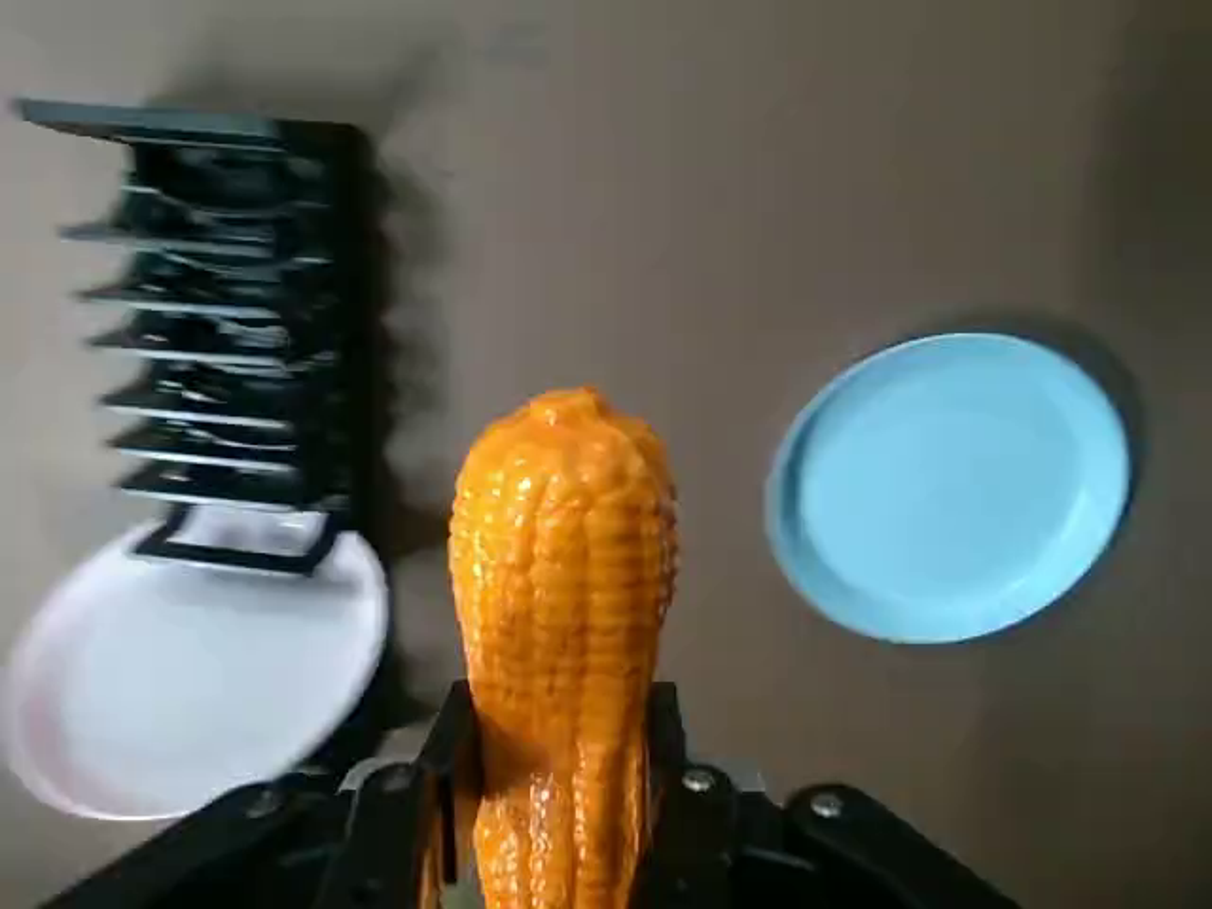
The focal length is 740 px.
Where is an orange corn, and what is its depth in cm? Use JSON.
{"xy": [561, 525], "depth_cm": 12.7}
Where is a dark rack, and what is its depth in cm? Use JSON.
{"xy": [241, 216], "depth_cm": 36.7}
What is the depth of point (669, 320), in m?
0.394
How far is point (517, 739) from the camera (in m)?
0.136
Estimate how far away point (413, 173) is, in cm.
37.8
